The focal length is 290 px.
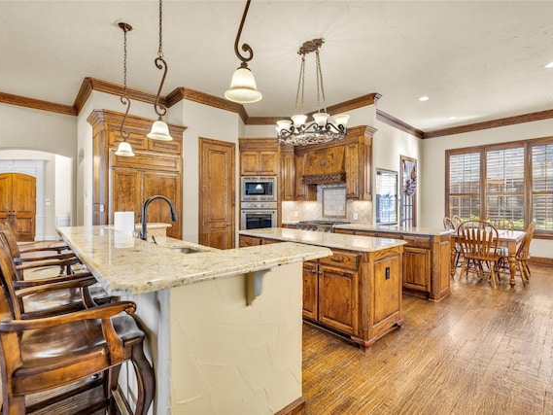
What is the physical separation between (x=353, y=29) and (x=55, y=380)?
3.66 m

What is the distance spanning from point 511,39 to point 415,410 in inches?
156

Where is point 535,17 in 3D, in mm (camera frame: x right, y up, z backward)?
(2622, 1921, -2876)

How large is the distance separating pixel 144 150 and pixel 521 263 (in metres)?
6.13

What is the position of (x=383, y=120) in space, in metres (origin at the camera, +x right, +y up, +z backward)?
(2.14, 1.75, -5.73)

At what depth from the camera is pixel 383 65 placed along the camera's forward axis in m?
3.90

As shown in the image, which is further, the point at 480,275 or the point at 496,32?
the point at 480,275

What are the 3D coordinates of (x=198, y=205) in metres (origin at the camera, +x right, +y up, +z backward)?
(-1.33, 0.03, -4.95)

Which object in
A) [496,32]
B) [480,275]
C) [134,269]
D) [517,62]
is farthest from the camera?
[480,275]

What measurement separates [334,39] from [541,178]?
546cm

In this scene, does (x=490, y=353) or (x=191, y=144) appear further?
(x=191, y=144)

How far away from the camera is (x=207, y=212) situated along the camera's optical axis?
5.05 metres

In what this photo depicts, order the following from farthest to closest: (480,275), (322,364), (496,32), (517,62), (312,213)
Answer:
(312,213)
(480,275)
(517,62)
(496,32)
(322,364)

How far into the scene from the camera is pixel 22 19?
9.89ft

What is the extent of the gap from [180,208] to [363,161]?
127 inches

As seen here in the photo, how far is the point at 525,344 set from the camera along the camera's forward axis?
2539 mm

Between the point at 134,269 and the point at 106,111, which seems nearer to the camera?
the point at 134,269

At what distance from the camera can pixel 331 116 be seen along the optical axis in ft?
18.5

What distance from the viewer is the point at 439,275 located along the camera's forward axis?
359 cm

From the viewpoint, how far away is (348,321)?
2.56 metres

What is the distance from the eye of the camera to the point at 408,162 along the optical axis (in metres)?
6.58

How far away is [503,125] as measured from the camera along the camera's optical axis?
20.2 ft

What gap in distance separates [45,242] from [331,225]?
7961 millimetres
